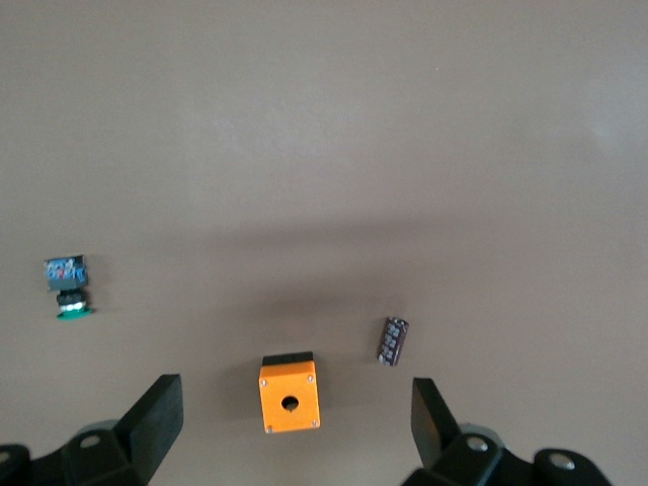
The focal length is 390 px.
How far away from the viewer does the spot at 99,27 sit?
0.46 metres
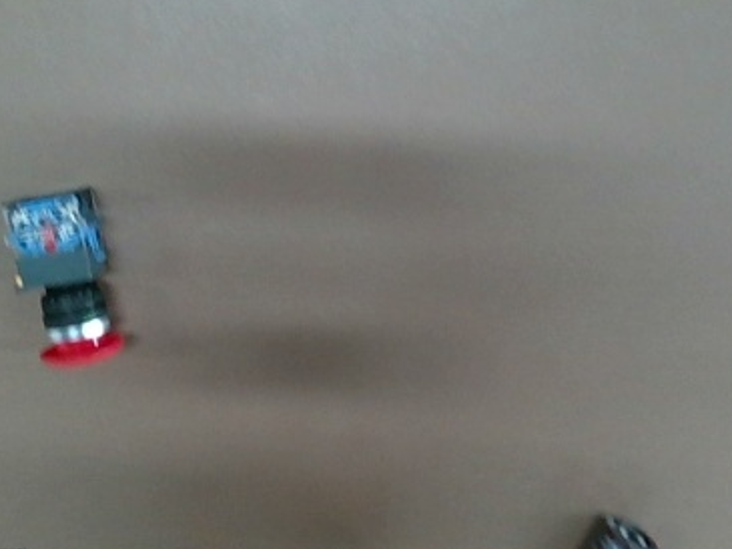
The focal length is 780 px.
How far away from the viewer does the spot at 289,453 sit?
0.40 metres
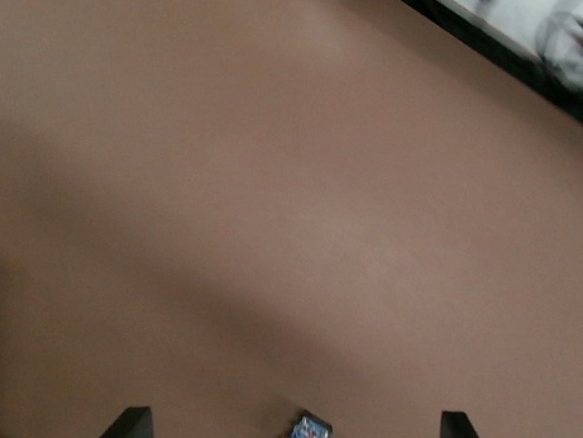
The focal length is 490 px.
How far away from the viewer does the spot at 387,338 sit?
0.49 metres
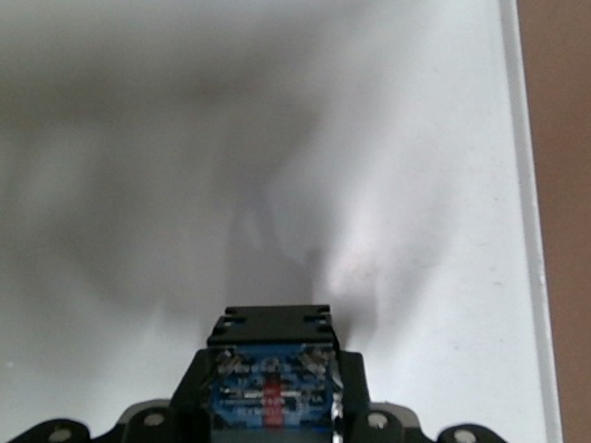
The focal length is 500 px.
How far away from the viewer does the spot at 120,255 sit?
0.21 metres
